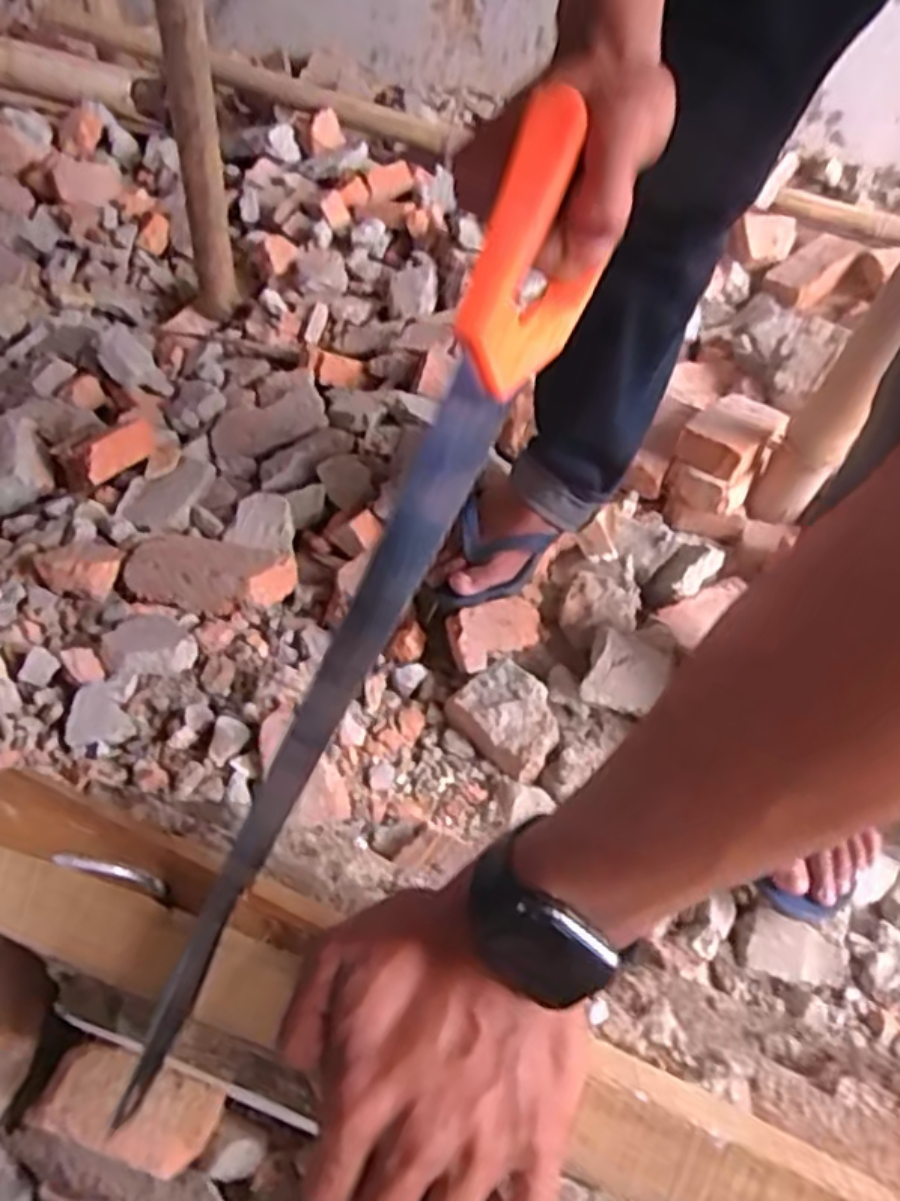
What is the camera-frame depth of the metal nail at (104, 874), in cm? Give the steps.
Opposite edges: (55, 854), (168, 893)
Physical size parallel to the image plane ≈ 4.6 cm
Apparent size = √((168 − 55)² + (893 − 854)²) = 120 px
Focal length ≈ 850 px
Distance from the camera = focal length × physical size ÷ apparent size = 850 × 4.6 ÷ 120 = 32.6 cm
